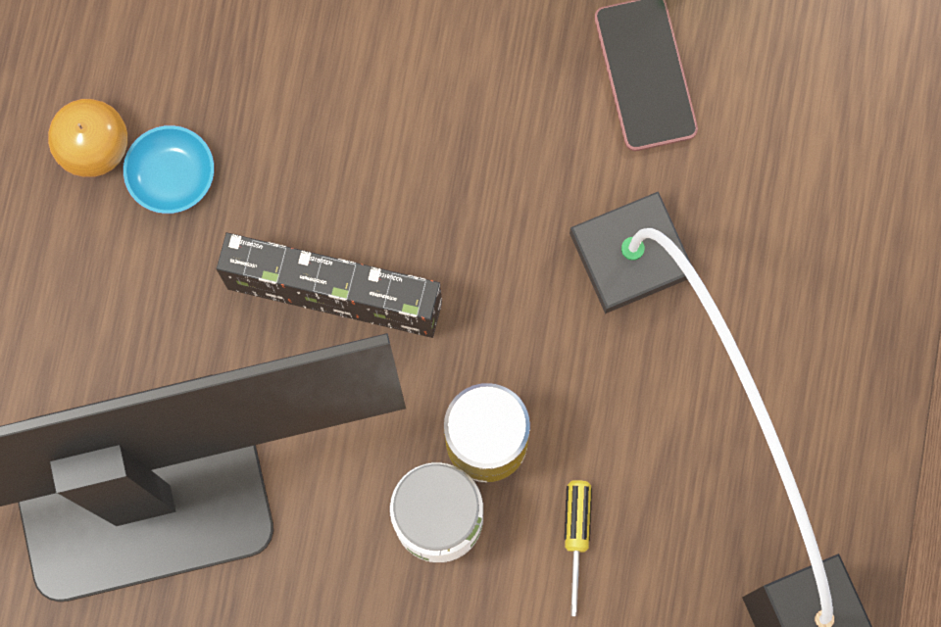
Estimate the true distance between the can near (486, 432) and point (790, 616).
The can near (486, 432) and point (790, 616) sit about 30 cm from each other.
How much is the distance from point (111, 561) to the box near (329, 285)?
The real-world distance between point (111, 561) and the box near (329, 285) is approximately 32 cm.
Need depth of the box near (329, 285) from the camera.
The depth of the box near (329, 285) is 186 cm.
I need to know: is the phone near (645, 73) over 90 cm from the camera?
Yes.
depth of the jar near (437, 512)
The depth at the jar near (437, 512) is 181 cm.
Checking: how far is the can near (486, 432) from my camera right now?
The distance between the lens and the can near (486, 432) is 182 cm.
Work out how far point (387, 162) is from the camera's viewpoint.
From where the picture was taken, point (387, 162) is about 198 cm away.
